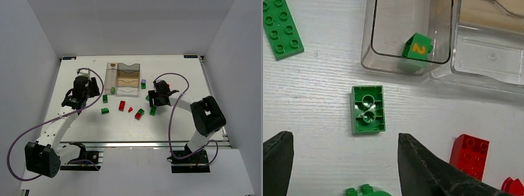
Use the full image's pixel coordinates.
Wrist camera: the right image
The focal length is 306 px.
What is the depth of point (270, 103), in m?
0.319
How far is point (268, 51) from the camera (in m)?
0.325
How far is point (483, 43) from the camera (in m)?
0.364
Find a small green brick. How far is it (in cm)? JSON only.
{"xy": [369, 109], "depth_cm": 32.2}
